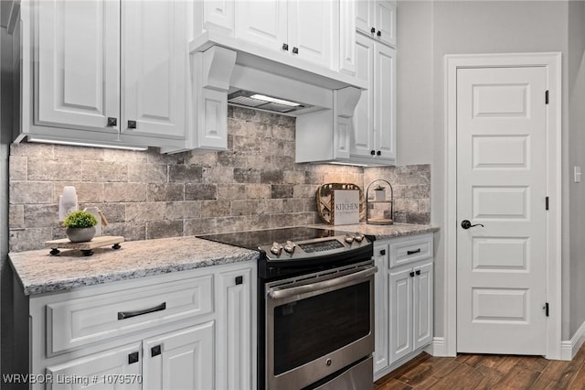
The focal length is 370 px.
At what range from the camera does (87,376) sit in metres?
1.32

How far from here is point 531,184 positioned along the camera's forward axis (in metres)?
2.91

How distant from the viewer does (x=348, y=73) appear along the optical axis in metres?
2.71

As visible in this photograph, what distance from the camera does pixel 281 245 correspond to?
1.86 metres

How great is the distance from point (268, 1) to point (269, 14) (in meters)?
0.08

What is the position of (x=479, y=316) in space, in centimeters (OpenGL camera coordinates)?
(149, -96, -297)

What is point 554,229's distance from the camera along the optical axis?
2.88 metres

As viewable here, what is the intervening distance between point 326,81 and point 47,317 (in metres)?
1.95

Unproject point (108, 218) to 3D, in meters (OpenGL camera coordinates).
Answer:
(-0.99, -0.12, -2.00)

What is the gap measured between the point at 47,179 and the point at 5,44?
26.0 inches

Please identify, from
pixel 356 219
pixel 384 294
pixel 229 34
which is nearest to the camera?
pixel 229 34

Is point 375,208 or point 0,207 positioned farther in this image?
point 375,208

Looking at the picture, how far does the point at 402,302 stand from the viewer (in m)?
2.67

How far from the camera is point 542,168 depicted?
2.89m

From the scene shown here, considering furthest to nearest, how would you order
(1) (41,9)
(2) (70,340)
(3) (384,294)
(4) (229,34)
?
(3) (384,294) > (4) (229,34) > (1) (41,9) > (2) (70,340)

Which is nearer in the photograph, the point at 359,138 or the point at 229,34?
the point at 229,34

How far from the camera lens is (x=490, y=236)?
296cm

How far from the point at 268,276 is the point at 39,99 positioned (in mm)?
1228

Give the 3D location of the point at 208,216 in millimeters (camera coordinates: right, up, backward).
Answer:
(-538, -138, -2404)

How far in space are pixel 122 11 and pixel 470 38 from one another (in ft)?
8.48

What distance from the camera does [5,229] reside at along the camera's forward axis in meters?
1.73

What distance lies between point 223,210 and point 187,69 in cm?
92
